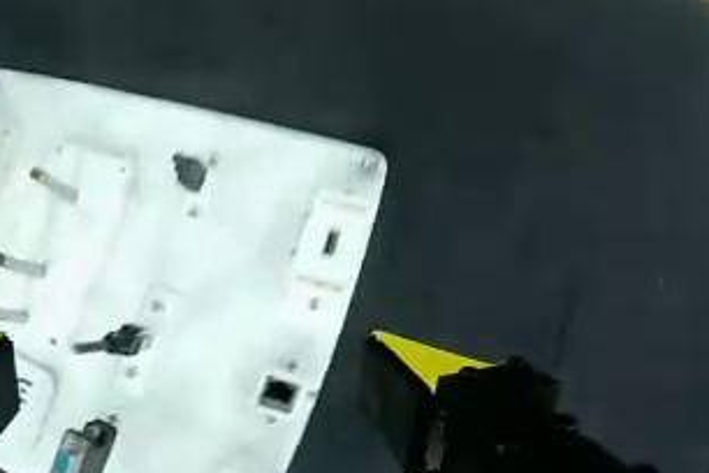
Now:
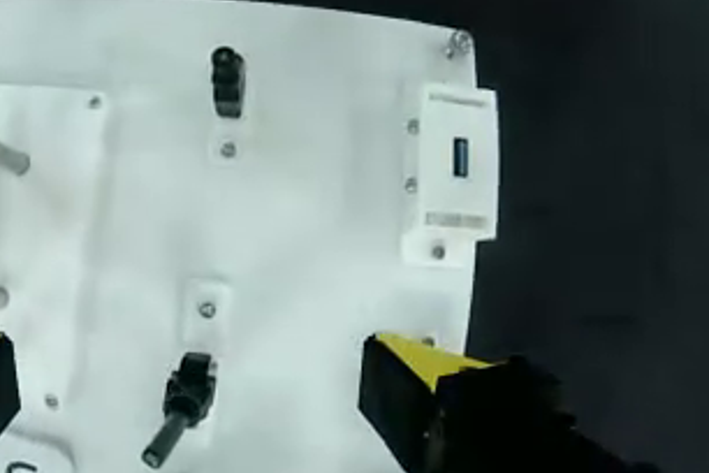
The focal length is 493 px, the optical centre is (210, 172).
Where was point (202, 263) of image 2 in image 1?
[164, 278]
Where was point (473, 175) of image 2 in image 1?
[338, 255]
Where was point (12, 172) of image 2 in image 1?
[66, 200]
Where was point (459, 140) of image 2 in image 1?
[334, 231]
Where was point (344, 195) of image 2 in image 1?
[259, 254]
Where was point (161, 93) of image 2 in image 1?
[165, 170]
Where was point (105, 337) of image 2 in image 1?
[97, 311]
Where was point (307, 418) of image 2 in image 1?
[202, 393]
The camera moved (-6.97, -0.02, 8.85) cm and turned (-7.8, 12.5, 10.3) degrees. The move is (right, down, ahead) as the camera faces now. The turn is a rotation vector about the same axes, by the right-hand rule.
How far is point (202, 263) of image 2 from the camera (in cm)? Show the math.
Same point in image 1: (164, 278)
Lens distortion: small
Corrected for the turn = (164, 278) rotated by (7.8, -12.5, -10.3) degrees = (69, 229)
Shift in x = 69 - 202 = -133 px
Pixels from centre = 69 - 210 = -141 px
Depth = (focal length · move right - pixels from centre · move ahead) / shift = (493 · (-6.97) - (-141) · 8.85) / (-133) = (-3436.21 - (-1247.85)) / (-133) = -2188.36 / (-133) = 16.5 cm
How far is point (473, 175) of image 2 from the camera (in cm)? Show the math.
Same point in image 1: (338, 255)
Lens distortion: too large to triangulate
Depth ≈ 13.6 cm
